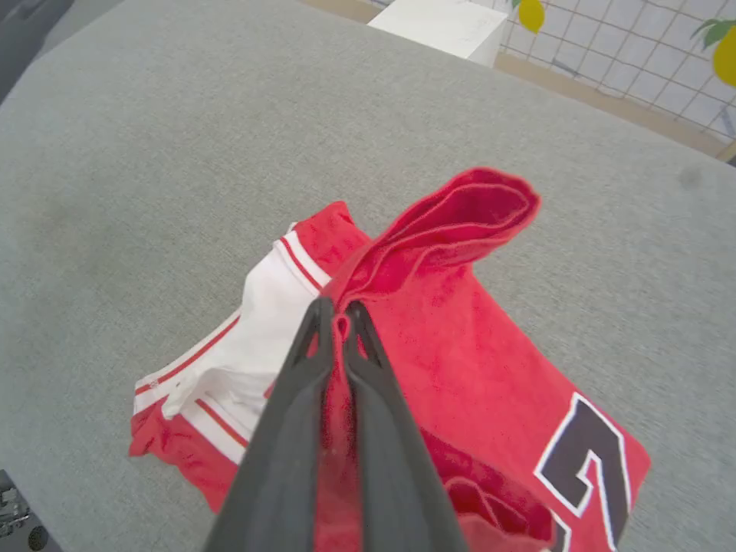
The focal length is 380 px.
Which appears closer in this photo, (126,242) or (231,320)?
(231,320)

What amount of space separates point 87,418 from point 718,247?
1.383 ft

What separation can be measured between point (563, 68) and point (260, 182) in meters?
0.758

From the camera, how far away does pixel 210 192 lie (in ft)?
0.917

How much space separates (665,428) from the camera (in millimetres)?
213

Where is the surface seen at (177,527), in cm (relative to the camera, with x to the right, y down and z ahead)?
(-10.2, 13.6, 19.1)

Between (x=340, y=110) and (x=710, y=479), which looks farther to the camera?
(x=340, y=110)

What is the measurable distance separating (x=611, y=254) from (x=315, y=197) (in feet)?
0.655

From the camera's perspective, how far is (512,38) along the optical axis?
2.585ft

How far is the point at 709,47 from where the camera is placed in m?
0.625

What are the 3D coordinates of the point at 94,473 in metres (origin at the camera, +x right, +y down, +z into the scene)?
(-0.160, 0.117, 0.202)

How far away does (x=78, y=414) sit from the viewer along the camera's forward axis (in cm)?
21.7

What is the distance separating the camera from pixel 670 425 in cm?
21.4

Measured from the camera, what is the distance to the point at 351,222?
9.72 inches

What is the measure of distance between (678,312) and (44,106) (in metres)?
0.556

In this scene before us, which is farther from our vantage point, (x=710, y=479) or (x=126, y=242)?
(x=126, y=242)

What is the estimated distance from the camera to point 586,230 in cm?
26.8

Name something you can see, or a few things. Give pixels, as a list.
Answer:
- garment (476,346)
